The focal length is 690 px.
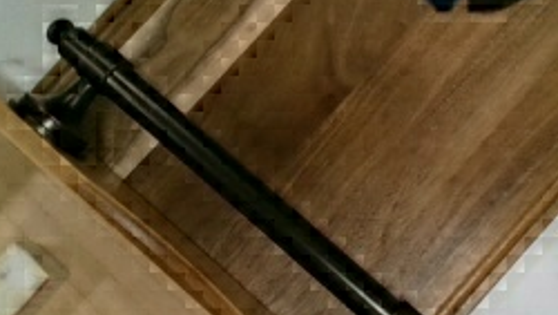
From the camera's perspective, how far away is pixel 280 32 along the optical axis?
1.521ft

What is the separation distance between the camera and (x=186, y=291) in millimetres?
352

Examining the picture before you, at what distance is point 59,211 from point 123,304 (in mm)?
74

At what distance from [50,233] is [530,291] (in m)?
0.307

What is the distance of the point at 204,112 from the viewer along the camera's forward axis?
464 mm

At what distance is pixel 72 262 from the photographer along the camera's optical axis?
444mm

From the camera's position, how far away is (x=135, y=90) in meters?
0.397

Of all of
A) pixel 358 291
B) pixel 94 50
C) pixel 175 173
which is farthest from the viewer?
pixel 175 173

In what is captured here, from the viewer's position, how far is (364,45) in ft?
1.486

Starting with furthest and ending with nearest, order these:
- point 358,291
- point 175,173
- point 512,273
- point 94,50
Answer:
point 175,173 → point 512,273 → point 94,50 → point 358,291

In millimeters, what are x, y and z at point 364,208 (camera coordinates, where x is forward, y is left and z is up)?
(435, -55, -33)

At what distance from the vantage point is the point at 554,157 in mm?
422

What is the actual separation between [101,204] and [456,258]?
0.213 m

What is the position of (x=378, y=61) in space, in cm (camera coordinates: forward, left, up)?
(45.0, -6.5, 6.3)

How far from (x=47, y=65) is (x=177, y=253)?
0.199 metres

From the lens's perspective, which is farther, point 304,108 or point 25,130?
point 304,108

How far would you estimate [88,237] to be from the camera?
446 mm

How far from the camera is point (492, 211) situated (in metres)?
0.422

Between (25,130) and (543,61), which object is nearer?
(25,130)

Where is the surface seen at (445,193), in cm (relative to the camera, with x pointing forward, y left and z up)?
(42.8, -10.5, -2.3)

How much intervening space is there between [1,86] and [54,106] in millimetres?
133

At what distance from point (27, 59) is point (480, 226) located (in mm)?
332

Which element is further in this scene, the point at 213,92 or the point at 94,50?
the point at 213,92
